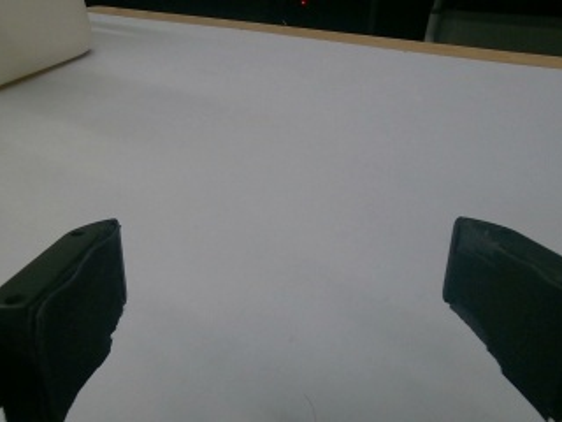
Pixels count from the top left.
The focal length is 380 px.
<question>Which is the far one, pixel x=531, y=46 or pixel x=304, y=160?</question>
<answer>pixel x=531, y=46</answer>
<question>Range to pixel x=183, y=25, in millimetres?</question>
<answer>497</answer>
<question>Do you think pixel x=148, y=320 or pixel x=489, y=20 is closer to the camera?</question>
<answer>pixel x=148, y=320</answer>
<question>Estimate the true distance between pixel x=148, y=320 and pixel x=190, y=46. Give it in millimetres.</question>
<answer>365</answer>
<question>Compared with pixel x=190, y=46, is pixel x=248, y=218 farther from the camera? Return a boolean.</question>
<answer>false</answer>
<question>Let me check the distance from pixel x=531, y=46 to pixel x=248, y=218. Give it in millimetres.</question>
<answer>1541</answer>
